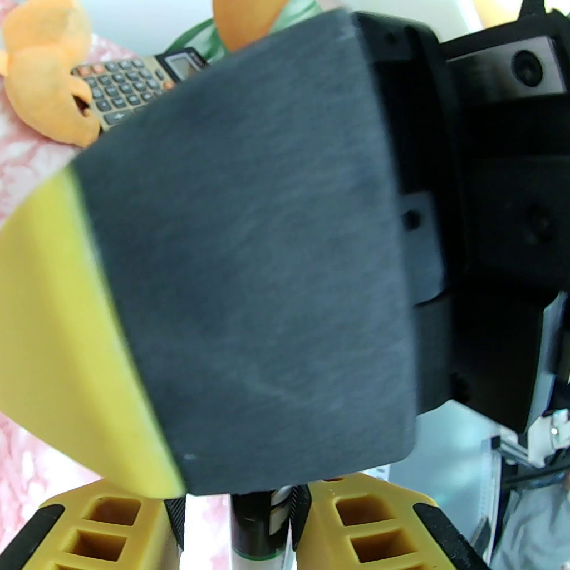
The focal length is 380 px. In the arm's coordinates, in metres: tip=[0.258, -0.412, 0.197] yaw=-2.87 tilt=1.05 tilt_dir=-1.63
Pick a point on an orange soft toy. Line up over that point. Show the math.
Orange soft toy: pixel (44, 34)
Going straight down, the gripper lands at: (90, 458)
Error right in the image ≈ -0.144 m
Error up in the image ≈ 0.349 m
Image right, in the arm's axes = (cos(yaw), sin(yaw)) = (cos(-2.87), sin(-2.87)) = (-0.963, -0.268)
Image up, in the arm's axes = (-sin(yaw), cos(yaw)) = (0.268, -0.963)
Move = error right * image right + error up * image up = -0.144 * (-0.963, -0.268) + 0.349 * (0.268, -0.963) = (0.232, -0.297) m
Target = tip + move = (0.258, -0.412) + (0.232, -0.297) = (0.490, -0.709) m
Length of the move = sqrt(0.232^2 + (-0.297)^2) = 0.377 m
Lined up to begin with (within 0.02 m)? 0.377 >= 0.02, so no
